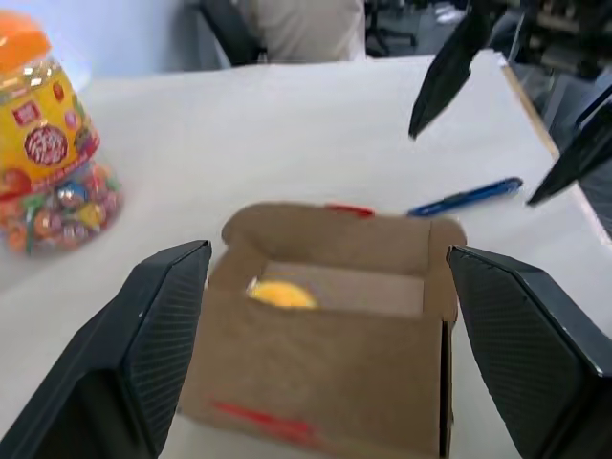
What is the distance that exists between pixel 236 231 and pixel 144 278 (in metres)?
0.270

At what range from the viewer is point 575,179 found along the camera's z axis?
170 mm

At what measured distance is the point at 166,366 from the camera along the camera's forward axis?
69 millimetres

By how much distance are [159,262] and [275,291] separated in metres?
0.226

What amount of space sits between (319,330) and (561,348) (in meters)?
0.178

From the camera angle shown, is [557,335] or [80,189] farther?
[80,189]

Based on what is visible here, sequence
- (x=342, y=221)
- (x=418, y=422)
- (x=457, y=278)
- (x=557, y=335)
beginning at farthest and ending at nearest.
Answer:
(x=342, y=221) → (x=418, y=422) → (x=457, y=278) → (x=557, y=335)

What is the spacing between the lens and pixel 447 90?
22.2cm

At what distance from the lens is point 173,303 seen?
0.241 feet

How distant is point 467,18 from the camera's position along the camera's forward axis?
0.663 feet

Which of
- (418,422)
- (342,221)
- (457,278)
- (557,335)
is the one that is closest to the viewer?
(557,335)

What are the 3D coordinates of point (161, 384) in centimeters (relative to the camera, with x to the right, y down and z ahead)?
(-2.6, 2.8, 6.7)

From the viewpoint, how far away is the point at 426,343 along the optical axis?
21.8 cm

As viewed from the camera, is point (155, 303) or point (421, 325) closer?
point (155, 303)

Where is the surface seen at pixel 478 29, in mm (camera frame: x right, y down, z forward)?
(94, -109, 200)

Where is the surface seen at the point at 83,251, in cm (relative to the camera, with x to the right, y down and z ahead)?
(-24.0, 2.2, 40.7)

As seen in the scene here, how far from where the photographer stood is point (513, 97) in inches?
20.67

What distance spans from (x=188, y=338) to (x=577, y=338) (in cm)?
7.2

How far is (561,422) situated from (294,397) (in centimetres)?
16.3

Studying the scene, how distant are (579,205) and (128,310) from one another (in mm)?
420

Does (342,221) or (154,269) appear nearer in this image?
(154,269)

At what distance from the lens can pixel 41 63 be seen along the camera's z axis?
339 mm

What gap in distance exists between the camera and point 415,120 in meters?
0.227
